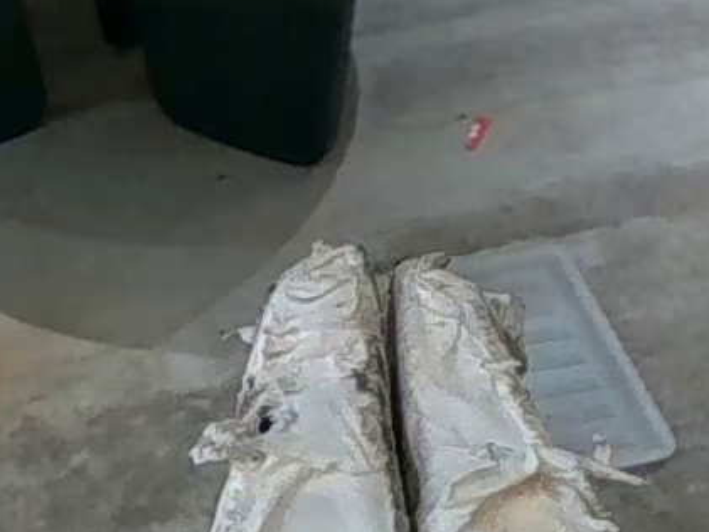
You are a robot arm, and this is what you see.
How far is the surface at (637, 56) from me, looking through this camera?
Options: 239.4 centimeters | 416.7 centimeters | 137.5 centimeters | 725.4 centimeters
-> 137.5 centimeters
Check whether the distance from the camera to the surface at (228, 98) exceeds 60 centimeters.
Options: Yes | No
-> Yes
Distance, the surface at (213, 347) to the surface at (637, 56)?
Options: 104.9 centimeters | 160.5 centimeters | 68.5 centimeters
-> 68.5 centimeters
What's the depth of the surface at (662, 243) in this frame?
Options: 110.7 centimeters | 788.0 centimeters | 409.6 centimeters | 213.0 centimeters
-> 110.7 centimeters
